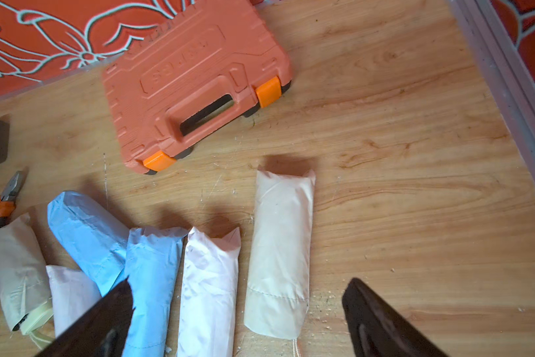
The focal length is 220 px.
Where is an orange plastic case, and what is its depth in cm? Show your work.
Position in the image: (211, 57)
Endpoints: (115, 128), (268, 30)
Apparent span = sqrt((268 - 115)^2 + (128 - 30)^2) = 182 px
Actual span: about 25.7 cm
Depth = focal length * actual span / apparent span = 220 * 25.7 / 182 = 31.1 cm
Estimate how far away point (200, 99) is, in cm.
31.7
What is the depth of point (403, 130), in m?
0.279
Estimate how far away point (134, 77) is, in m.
0.348
